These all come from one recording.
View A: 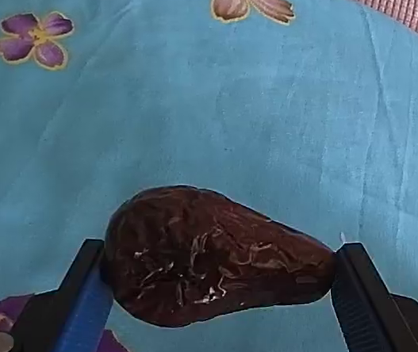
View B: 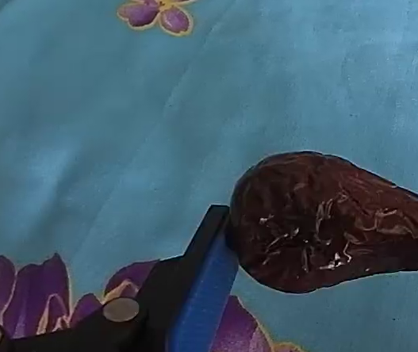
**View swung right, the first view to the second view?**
no

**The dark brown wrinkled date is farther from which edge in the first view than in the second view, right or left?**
right

